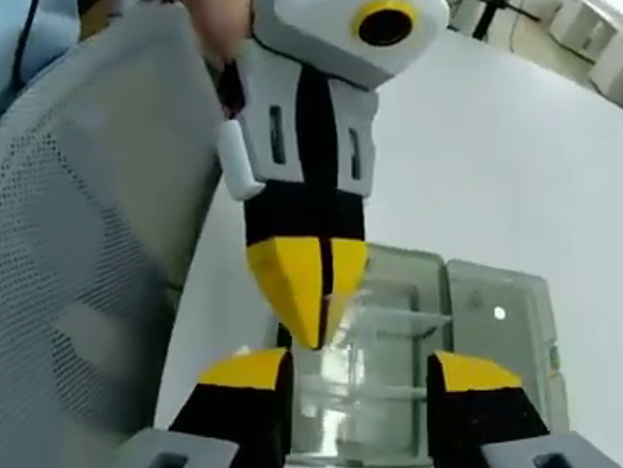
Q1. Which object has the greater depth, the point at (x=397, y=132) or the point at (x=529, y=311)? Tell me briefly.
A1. The point at (x=397, y=132) sits farther back.

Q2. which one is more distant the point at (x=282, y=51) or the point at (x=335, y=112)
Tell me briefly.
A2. The point at (x=335, y=112) is more distant.

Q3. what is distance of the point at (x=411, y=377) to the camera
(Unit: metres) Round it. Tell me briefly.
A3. It's roughly 0.25 m from the lens.

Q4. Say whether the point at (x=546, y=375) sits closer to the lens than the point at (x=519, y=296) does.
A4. Yes

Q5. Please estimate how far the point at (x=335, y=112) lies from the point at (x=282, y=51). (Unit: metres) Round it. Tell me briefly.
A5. Roughly 0.04 m in a straight line.

